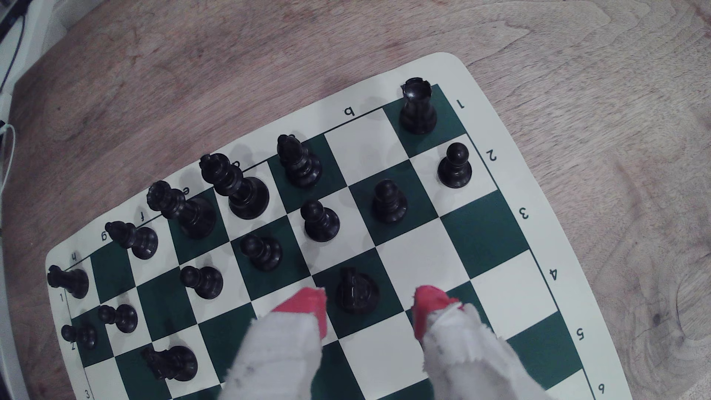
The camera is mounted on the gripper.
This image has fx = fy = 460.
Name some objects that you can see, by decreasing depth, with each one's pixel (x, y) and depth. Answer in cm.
- green and white chessboard: [407, 176], 25.3 cm
- black chess pawn: [143, 241], 24.7 cm
- black chess pawn: [418, 116], 24.6 cm
- black chess pawn: [196, 217], 24.5 cm
- black chess pawn: [249, 197], 24.5 cm
- black chess pawn: [303, 169], 24.4 cm
- black chess pawn: [75, 281], 24.3 cm
- black chess pawn: [454, 170], 23.8 cm
- black chess pawn: [322, 224], 23.7 cm
- black chess pawn: [124, 317], 23.6 cm
- black chess pawn: [265, 253], 23.6 cm
- black chess pawn: [86, 335], 23.6 cm
- black chess pawn: [207, 282], 23.6 cm
- black chess pawn: [390, 204], 23.0 cm
- black chess pawn: [178, 363], 21.8 cm
- black chess pawn: [357, 293], 21.6 cm

